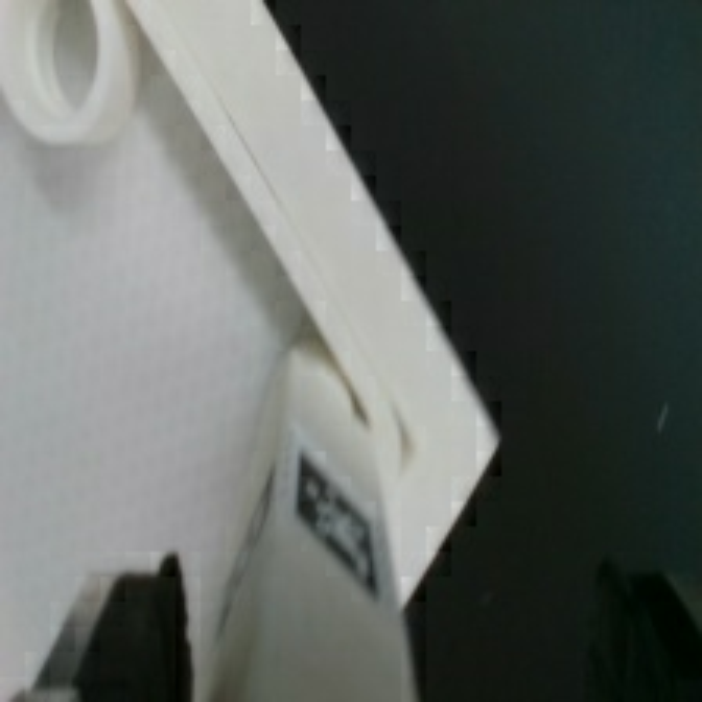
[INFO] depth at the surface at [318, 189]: 0.152m.
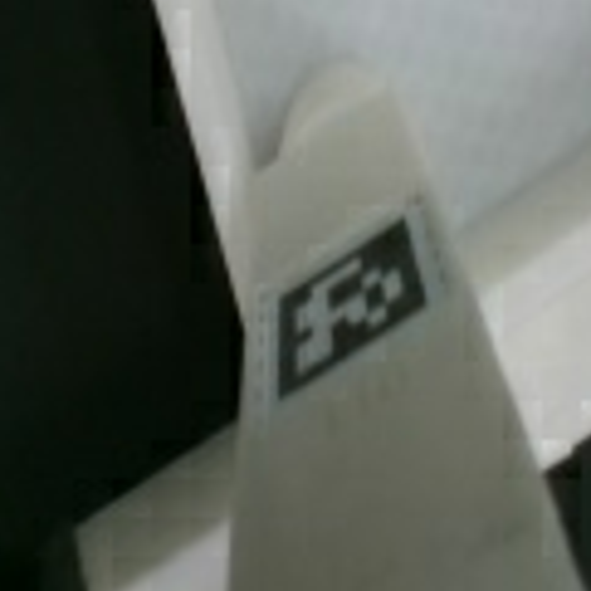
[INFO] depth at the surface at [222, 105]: 0.169m.
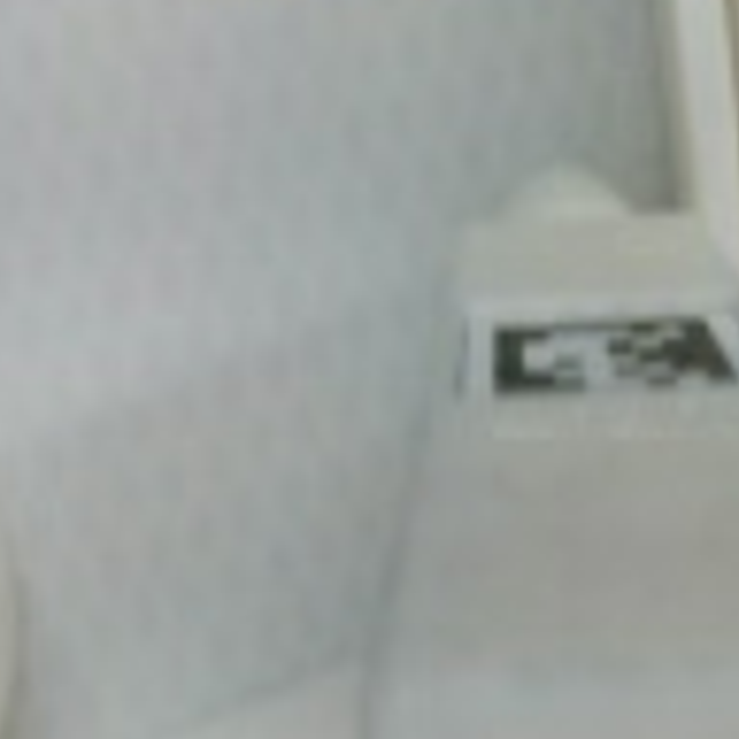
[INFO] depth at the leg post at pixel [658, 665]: 0.069m.
